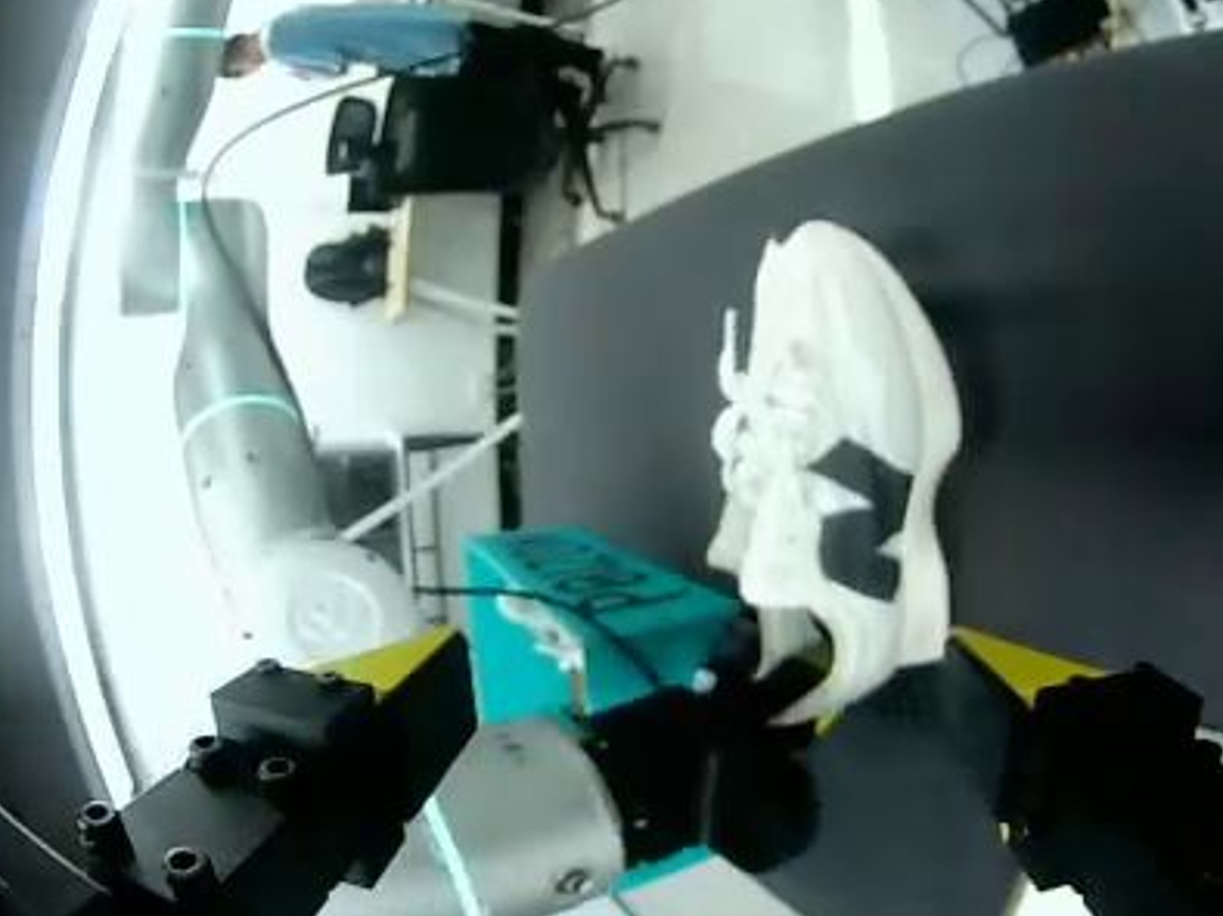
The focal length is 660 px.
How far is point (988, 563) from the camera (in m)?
0.367
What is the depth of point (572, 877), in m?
0.217
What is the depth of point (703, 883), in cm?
201.8
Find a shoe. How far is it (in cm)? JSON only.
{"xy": [842, 420], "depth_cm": 33.9}
